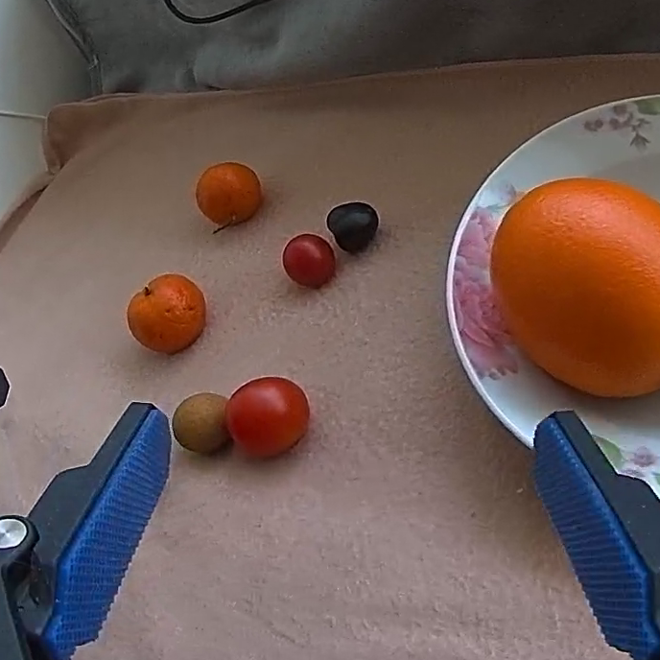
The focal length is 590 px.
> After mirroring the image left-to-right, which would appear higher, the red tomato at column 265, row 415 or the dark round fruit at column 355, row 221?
The dark round fruit.
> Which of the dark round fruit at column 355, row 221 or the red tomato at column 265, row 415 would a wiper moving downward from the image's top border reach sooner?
The dark round fruit.
